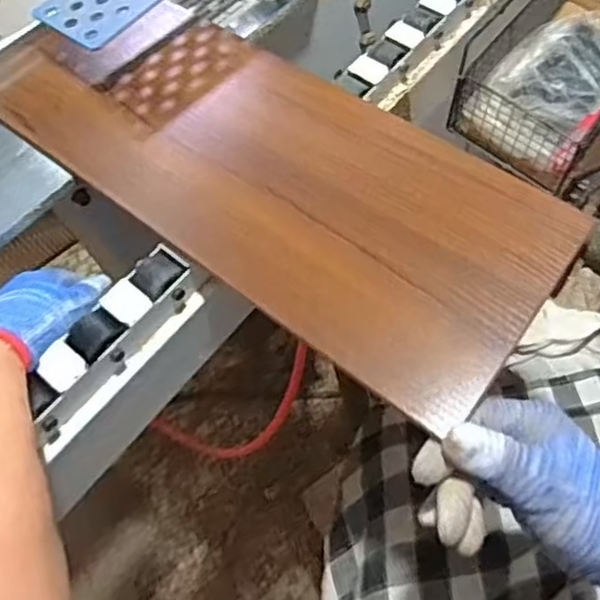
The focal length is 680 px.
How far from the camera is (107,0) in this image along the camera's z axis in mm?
523

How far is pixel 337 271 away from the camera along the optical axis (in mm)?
431

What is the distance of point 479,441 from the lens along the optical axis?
0.36m

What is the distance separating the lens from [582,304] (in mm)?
710

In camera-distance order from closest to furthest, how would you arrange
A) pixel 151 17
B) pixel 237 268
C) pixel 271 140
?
pixel 237 268, pixel 271 140, pixel 151 17

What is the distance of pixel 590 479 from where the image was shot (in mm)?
365

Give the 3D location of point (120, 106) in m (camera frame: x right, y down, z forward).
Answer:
(-0.136, -0.153, 0.534)

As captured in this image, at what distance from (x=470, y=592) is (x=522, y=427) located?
8.55 inches

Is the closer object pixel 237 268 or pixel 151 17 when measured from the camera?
pixel 237 268

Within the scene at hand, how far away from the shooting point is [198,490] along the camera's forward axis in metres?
1.38

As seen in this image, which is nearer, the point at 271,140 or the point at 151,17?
the point at 271,140

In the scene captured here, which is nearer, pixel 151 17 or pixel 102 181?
pixel 102 181

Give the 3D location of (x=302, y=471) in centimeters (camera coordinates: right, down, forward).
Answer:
(1.8, 28.5, 132.4)

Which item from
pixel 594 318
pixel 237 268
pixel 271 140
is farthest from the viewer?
pixel 594 318

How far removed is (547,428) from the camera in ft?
1.24

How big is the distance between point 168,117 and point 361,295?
8.66 inches

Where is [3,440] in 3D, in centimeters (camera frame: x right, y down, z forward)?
(-14.5, 6.3, 40.4)

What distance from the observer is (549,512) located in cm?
36.1

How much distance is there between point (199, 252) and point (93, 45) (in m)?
0.19

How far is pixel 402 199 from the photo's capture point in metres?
0.44

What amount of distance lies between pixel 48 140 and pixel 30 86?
0.07 metres

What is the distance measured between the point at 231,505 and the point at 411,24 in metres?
1.02

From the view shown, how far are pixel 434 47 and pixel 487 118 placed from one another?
112mm
